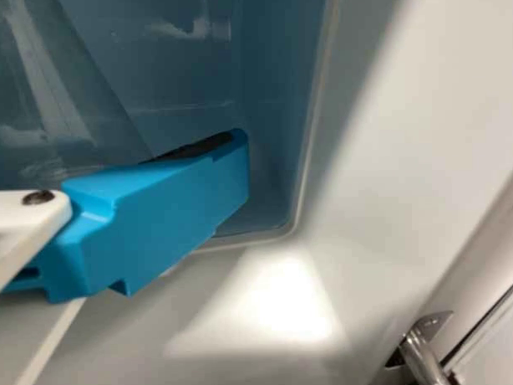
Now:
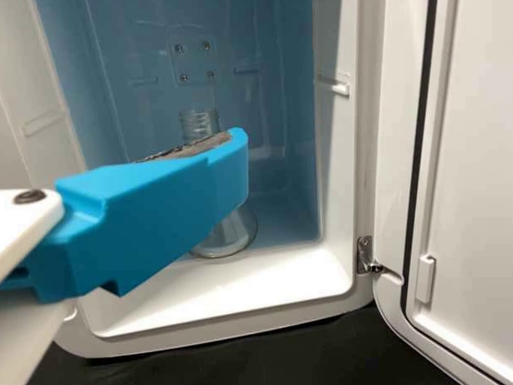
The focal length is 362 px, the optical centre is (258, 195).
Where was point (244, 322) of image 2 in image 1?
out of view
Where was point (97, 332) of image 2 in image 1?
out of view
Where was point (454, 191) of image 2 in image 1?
out of view
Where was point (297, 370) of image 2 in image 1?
out of view
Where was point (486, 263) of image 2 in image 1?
out of view
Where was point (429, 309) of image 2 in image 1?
out of view
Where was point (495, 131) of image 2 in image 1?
out of view
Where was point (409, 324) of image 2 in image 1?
out of view
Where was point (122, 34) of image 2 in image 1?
out of view
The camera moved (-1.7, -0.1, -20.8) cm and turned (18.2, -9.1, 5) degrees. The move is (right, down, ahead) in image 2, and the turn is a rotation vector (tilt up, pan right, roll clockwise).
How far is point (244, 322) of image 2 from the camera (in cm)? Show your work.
Match in image 1: out of view, so can't triangulate
Depth ≈ 29.1 cm
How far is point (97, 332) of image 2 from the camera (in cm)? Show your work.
Match in image 1: out of view, so can't triangulate
Depth ≈ 28.4 cm
